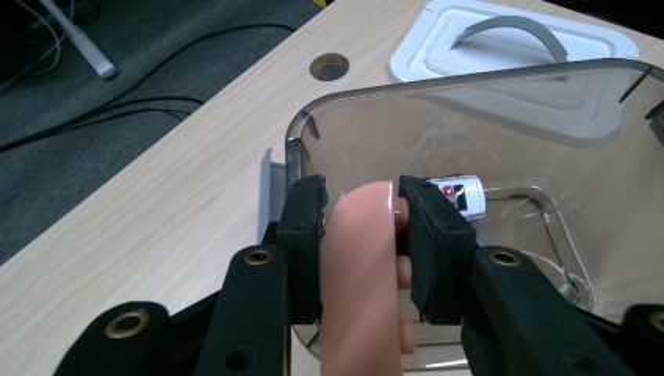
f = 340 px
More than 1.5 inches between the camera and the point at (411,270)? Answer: Yes.
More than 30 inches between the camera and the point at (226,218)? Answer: No.
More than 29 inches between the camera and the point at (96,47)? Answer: Yes.
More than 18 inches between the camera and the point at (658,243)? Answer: No.
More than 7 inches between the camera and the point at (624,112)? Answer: Yes.
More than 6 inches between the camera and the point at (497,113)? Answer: Yes.
